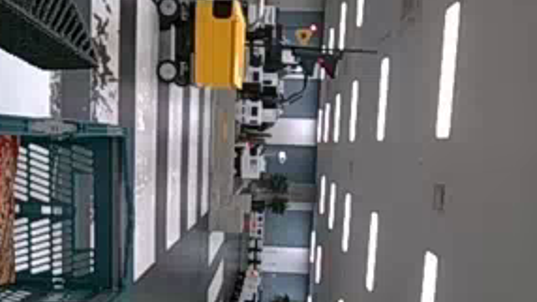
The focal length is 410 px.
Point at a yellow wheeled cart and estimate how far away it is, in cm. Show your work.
Location: (207, 23)
Edge pixels: (201, 0), (201, 85)
Apparent span = 85 - 0 = 85 px
Physical span ≈ 69.6 cm
Depth = focal length × physical span / apparent span = 410 × 69.6 / 85 = 335.7 cm
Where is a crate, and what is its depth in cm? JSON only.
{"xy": [74, 192], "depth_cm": 47.3}
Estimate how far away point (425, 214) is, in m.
4.365
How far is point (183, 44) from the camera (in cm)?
353.2
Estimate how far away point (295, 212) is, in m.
14.274
